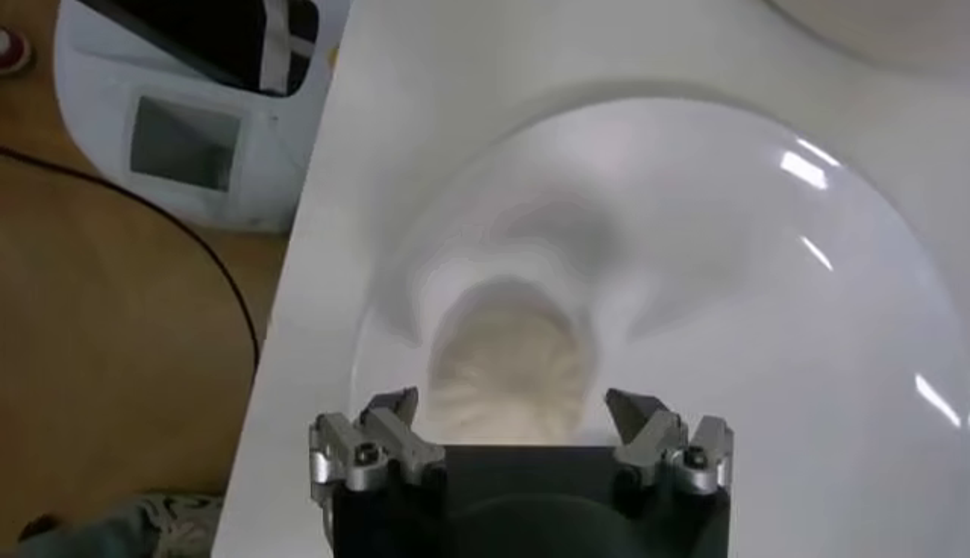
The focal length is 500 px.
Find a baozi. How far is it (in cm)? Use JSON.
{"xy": [508, 376], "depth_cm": 22.6}
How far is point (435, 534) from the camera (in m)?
0.127
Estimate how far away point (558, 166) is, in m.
0.263
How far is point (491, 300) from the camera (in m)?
0.270
